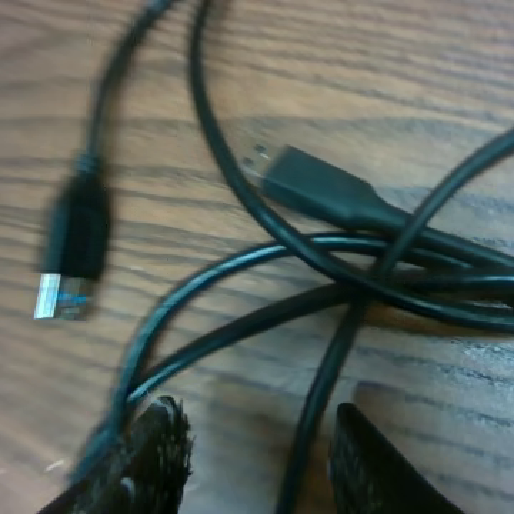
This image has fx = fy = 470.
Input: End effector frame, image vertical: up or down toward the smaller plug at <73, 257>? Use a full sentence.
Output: To point straight at the smaller plug at <73, 257>, the robot's hand shifts in its camera picture up.
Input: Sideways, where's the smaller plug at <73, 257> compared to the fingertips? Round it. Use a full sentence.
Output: The lateral offset of the smaller plug at <73, 257> from the gripper fingertips is 6 cm to the left.
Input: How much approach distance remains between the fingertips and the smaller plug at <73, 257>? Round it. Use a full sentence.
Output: Looking down the gripper's axis, the fingertips are behind the smaller plug at <73, 257> by 5 cm.
